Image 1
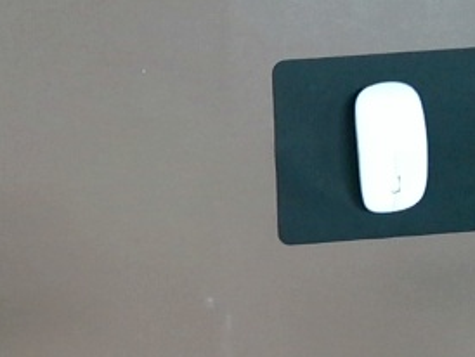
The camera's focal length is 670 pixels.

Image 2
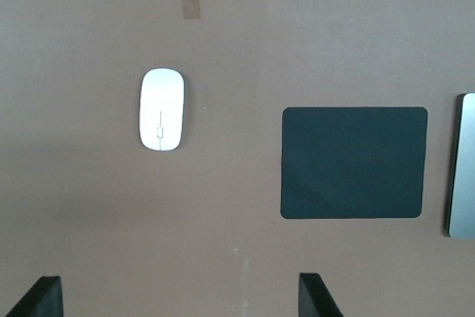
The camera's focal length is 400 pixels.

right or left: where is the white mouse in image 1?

right

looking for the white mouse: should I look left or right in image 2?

left

